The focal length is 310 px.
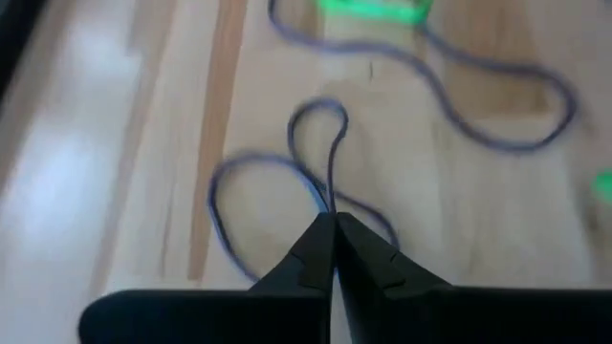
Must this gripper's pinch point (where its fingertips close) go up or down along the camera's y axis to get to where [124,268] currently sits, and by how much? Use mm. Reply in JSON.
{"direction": "down", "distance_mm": 20}

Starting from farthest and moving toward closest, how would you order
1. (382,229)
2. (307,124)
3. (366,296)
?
(307,124), (382,229), (366,296)

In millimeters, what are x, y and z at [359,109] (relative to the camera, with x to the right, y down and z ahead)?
(22, -28, 133)

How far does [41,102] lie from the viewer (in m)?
0.172

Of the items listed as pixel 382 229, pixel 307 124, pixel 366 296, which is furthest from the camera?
pixel 307 124

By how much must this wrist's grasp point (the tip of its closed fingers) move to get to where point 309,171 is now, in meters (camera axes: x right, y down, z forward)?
(-0.010, -0.020, 0.018)

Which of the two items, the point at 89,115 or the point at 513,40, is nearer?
the point at 513,40

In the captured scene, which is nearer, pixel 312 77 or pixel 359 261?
pixel 359 261

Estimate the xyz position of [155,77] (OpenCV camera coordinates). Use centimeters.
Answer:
(-8.1, -5.1, 16.2)

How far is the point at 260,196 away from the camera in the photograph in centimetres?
12.8

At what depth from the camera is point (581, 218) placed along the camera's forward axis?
0.103 m

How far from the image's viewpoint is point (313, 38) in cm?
15.1

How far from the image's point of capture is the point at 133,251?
0.130 m

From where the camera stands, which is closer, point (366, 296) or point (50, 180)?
point (366, 296)

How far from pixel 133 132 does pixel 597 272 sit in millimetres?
194

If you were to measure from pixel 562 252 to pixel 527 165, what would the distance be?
3.1cm

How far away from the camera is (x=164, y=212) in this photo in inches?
5.26

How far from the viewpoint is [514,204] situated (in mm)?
109

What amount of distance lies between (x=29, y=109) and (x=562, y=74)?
0.263 m

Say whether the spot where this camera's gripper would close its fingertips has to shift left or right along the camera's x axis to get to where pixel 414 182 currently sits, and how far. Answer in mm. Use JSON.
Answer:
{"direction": "right", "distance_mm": 30}

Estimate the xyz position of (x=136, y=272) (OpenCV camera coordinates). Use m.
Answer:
(-0.071, 0.040, 0.126)

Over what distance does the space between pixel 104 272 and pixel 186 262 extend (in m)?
0.038

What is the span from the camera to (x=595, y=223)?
0.102m

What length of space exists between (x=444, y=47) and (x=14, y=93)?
0.772 feet

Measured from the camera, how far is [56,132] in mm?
162

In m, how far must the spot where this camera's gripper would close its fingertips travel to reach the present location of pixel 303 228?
0.016

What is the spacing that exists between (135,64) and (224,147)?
8.0cm
